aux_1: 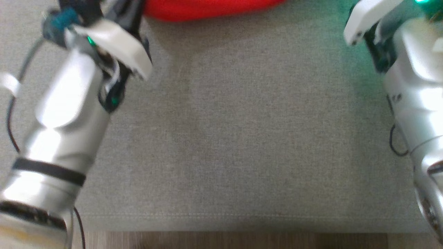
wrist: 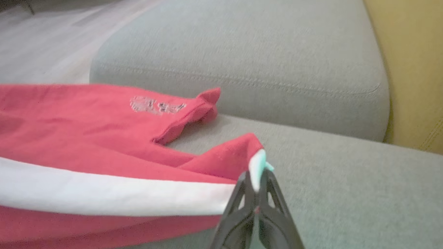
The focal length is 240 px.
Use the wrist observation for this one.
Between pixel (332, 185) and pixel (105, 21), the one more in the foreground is pixel (332, 185).
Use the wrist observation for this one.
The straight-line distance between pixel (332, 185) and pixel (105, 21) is 73 in.
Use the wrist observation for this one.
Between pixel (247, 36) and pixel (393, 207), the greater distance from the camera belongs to pixel (247, 36).
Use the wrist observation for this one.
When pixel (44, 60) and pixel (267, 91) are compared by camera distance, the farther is pixel (44, 60).
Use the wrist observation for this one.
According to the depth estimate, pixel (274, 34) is 18 in from the camera.
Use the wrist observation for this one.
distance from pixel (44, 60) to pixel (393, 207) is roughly 61 in
